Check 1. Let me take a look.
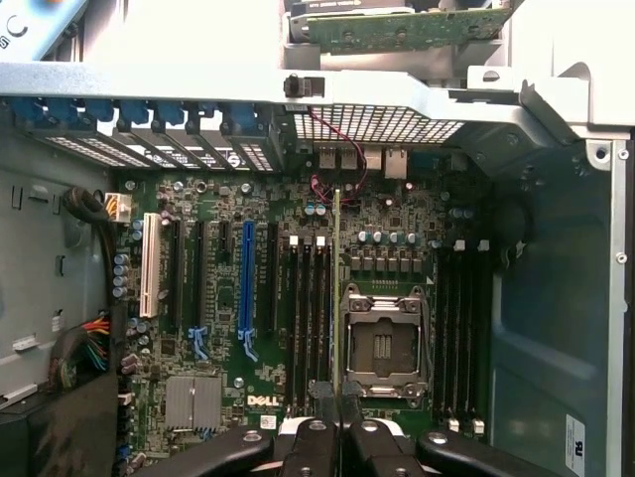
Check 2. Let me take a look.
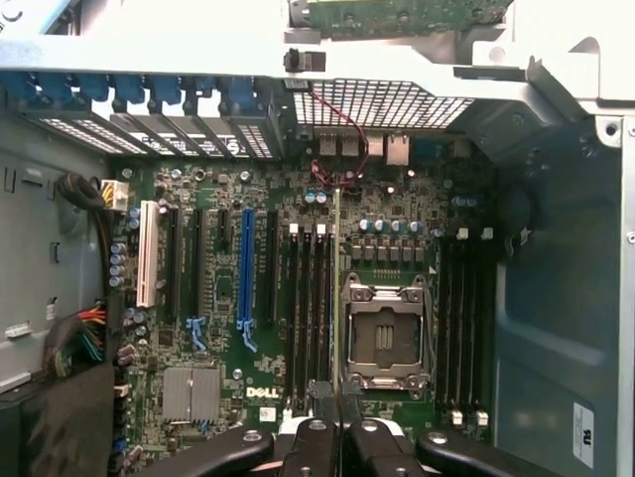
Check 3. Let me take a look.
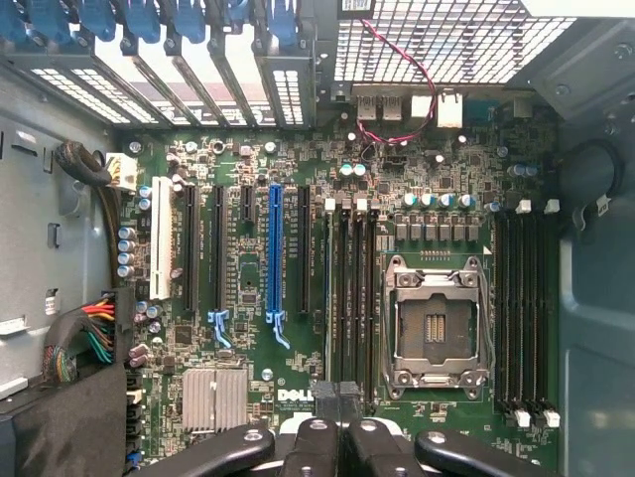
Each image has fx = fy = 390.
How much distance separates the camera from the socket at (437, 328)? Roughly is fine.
~284 millimetres
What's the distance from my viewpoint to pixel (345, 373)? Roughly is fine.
~282 millimetres
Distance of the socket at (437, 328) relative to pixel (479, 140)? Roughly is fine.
~142 millimetres
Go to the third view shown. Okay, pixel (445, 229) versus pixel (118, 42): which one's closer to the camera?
pixel (118, 42)
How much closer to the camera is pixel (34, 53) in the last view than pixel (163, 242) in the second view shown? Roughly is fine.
149 millimetres
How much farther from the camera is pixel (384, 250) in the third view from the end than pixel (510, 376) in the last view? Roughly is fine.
56 millimetres
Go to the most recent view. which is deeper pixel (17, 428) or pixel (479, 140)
pixel (479, 140)
